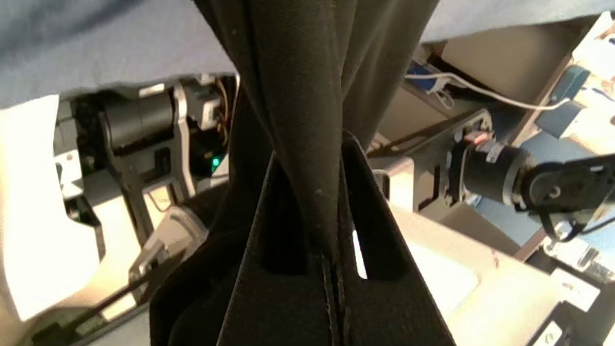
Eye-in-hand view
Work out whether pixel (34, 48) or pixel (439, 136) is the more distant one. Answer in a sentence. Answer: It's pixel (439, 136).
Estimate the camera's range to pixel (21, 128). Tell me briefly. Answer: Looks like 57.9 centimetres.
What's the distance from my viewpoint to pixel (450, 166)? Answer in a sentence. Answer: Its depth is about 66.7 centimetres.
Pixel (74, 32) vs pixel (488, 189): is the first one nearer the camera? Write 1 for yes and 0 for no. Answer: 1
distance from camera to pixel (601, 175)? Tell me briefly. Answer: 55.5 centimetres, roughly.
